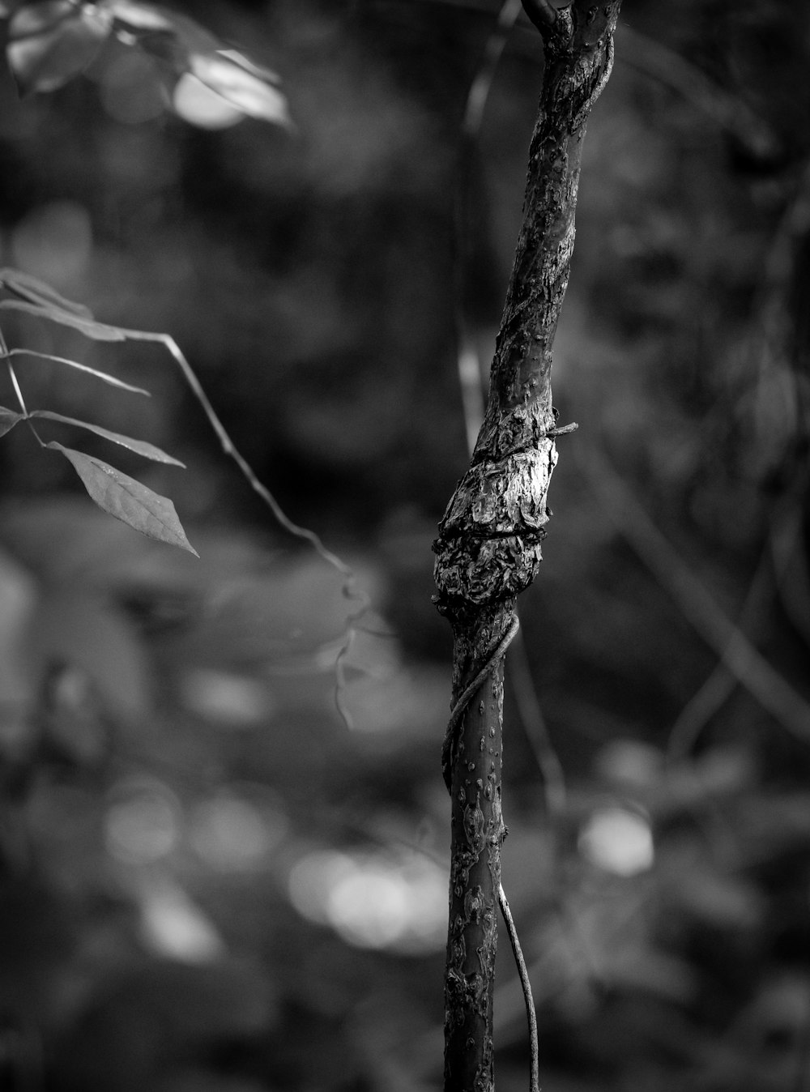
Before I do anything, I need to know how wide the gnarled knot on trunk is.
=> 4.2 centimeters.
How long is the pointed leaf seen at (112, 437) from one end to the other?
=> 7.3 centimeters.
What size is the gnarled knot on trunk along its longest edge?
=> 8.1 centimeters.
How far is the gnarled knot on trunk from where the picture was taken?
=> 58.6 centimeters.
